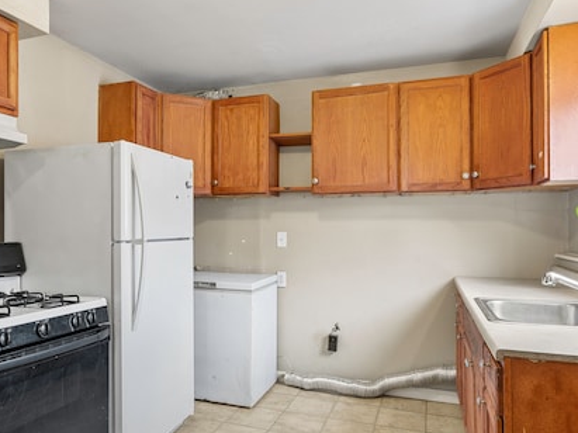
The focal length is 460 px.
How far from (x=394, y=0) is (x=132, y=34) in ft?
5.07

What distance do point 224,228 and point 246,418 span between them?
4.96ft

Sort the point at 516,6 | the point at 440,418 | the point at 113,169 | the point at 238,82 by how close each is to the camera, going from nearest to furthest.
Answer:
the point at 113,169, the point at 516,6, the point at 440,418, the point at 238,82

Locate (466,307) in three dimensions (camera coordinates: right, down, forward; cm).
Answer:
(87, 45, 232)

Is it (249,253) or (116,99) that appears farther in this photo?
(249,253)

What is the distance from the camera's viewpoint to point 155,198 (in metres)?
2.40

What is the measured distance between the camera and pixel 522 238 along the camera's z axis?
3.22 metres

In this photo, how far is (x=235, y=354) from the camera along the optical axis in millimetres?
3111

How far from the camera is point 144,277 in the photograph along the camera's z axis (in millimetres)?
2285

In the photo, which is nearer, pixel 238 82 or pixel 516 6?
pixel 516 6

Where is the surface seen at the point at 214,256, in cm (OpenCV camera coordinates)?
(-63, 34, 385)

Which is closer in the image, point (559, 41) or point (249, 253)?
point (559, 41)

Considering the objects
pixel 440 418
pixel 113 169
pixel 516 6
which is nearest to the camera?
pixel 113 169

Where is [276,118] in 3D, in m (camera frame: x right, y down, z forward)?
(-0.11, -0.77, 3.64)

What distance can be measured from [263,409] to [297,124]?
214cm

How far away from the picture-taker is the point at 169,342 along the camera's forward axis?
8.28 ft

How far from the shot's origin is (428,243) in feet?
11.1

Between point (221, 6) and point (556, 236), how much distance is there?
101 inches

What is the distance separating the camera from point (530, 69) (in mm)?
2521

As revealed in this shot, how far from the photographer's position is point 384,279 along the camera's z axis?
3.47 meters

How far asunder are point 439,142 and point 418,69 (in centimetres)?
71

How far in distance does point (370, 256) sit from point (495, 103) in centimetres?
134

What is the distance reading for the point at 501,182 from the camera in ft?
9.11
